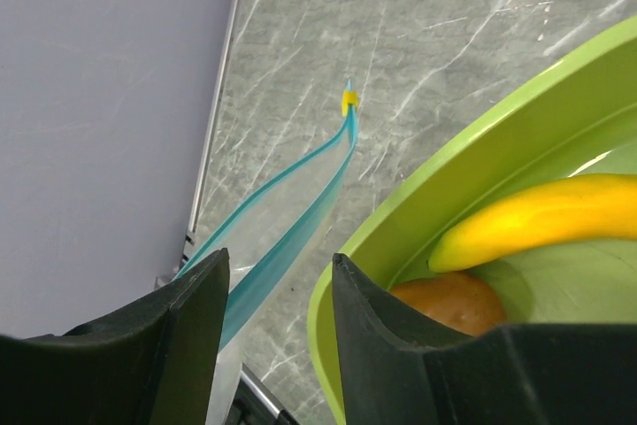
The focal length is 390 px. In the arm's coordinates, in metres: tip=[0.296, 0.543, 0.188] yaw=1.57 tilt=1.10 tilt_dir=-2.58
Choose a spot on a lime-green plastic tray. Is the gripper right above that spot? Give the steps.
Lime-green plastic tray: at (577, 124)
Spot straight below the gripper: (442, 237)
Gap right in the picture ≈ 0.070 m
Gap up in the picture ≈ 0.061 m
Picture right, in the arm's axes = (cos(yaw), sin(yaw)) = (cos(1.57), sin(1.57)) = (0.001, 1.000)
Picture up, in the arm's axes = (-sin(yaw), cos(yaw)) = (-1.000, 0.001)
Move = gap right × picture right + gap up × picture up = 0.070 × (0.001, 1.000) + 0.061 × (-1.000, 0.001) = (-0.061, 0.070) m
Target = tip + move = (0.296, 0.543) + (-0.061, 0.070) = (0.235, 0.613) m
Length of the move = √((-0.061)² + 0.070²) = 0.093 m
Lined up (within 0.02 m)? 0.093 ≥ 0.02, so no
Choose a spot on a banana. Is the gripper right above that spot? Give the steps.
Banana: at (582, 207)
Spot straight below the gripper: (442, 237)
Gap right in the picture ≈ 0.074 m
Gap up in the picture ≈ 0.019 m
Picture right, in the arm's axes = (cos(yaw), sin(yaw)) = (cos(1.57), sin(1.57)) = (0.001, 1.000)
Picture up, in the arm's axes = (-sin(yaw), cos(yaw)) = (-1.000, 0.001)
Move = gap right × picture right + gap up × picture up = 0.074 × (0.001, 1.000) + 0.019 × (-1.000, 0.001) = (-0.019, 0.074) m
Target = tip + move = (0.296, 0.543) + (-0.019, 0.074) = (0.277, 0.617) m
Length of the move = √((-0.019)² + 0.074²) = 0.076 m
Lined up (within 0.02 m)? 0.076 ≥ 0.02, so no
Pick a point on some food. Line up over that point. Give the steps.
Food: at (454, 297)
Spot straight below the gripper: (442, 237)
Gap right in the picture ≈ 0.014 m
Gap up in the picture ≈ -0.034 m
Picture right, in the arm's axes = (cos(yaw), sin(yaw)) = (cos(1.57), sin(1.57)) = (0.001, 1.000)
Picture up, in the arm's axes = (-sin(yaw), cos(yaw)) = (-1.000, 0.001)
Move = gap right × picture right + gap up × picture up = 0.014 × (0.001, 1.000) + (-0.034) × (-1.000, 0.001) = (0.034, 0.014) m
Target = tip + move = (0.296, 0.543) + (0.034, 0.014) = (0.330, 0.557) m
Length of the move = √(0.034² + 0.014²) = 0.037 m
Lined up already (within 0.02 m)? 0.037 ≥ 0.02, so no
